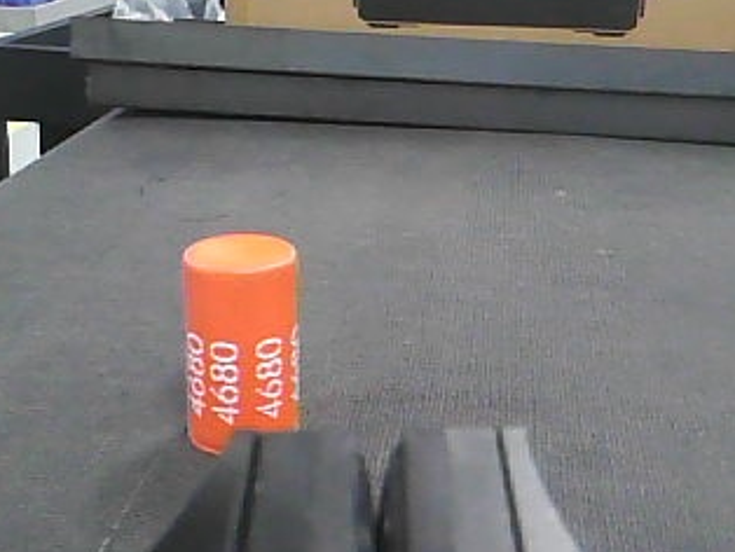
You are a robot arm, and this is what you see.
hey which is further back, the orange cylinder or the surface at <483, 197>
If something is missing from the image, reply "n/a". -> surface at <483, 197>
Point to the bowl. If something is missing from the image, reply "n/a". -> n/a
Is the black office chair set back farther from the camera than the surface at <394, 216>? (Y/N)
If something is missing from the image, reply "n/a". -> n/a
